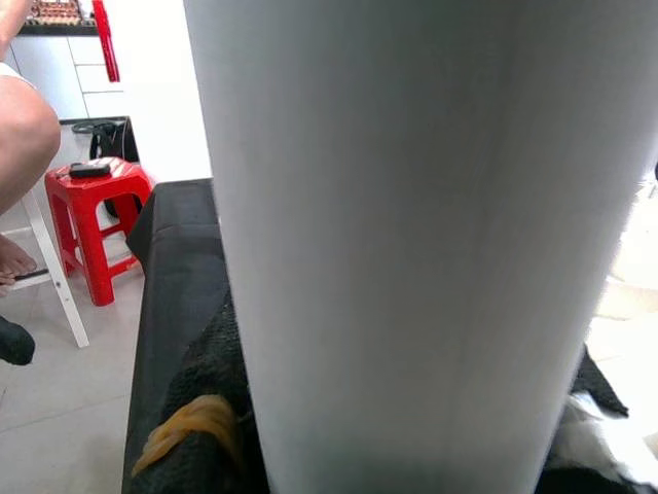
the point at (53, 275) z-depth:
102.7 centimeters
the point at (585, 305) range from camera:
5.1 centimeters
further back: the point at (619, 151) or the point at (198, 237):
The point at (198, 237)
the point at (362, 253) z distance from camera:
4.5 centimeters
deeper of the point at (68, 294) and the point at (544, 346):
The point at (68, 294)
